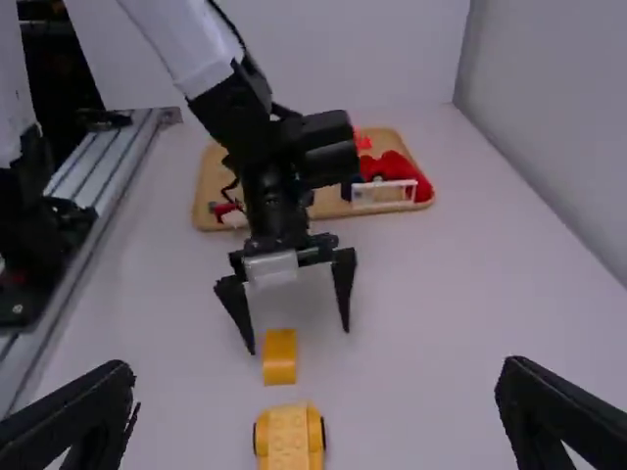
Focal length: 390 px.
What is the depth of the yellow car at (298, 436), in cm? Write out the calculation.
True size ≈ 6.0 cm
Edge pixels: (253, 436), (324, 436)
Apparent size = 324 - 253 = 71 px
Depth = focal length * true size / apparent size = 390 * 6.0 / 71 = 33.0 cm
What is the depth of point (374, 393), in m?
0.375
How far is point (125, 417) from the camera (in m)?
0.092
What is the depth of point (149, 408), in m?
0.370
